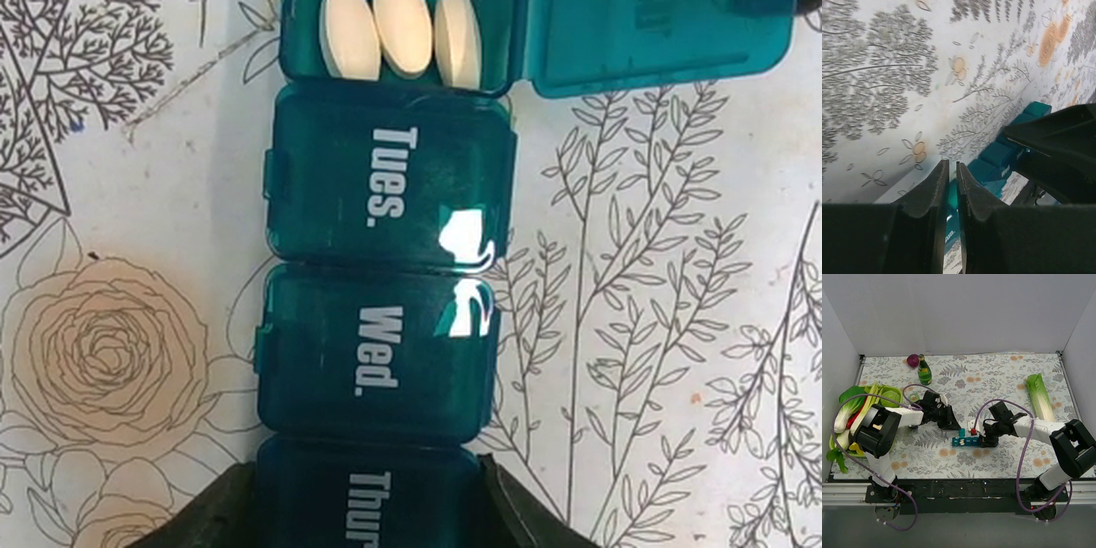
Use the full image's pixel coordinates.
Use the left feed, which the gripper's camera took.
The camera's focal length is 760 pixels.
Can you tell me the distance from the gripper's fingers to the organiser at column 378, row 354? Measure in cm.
I'd put it at 3.1 centimeters.
